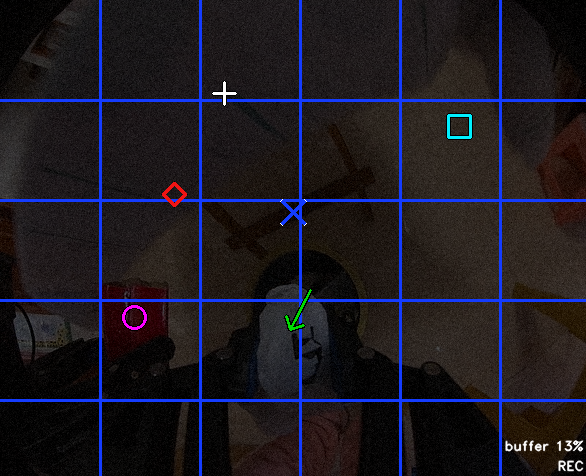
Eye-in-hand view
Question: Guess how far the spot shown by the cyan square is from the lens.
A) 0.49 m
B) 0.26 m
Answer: A

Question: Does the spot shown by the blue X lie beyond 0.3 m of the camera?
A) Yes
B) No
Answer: A

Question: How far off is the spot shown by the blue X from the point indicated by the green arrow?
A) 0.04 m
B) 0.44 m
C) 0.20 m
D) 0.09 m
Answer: B

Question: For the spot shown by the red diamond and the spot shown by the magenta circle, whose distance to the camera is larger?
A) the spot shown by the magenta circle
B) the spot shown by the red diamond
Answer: B

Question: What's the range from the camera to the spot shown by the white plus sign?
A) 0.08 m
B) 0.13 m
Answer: A

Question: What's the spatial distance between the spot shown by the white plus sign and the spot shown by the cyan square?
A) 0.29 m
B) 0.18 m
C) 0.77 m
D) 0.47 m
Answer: C

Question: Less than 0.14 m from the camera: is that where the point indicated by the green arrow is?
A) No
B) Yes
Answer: B

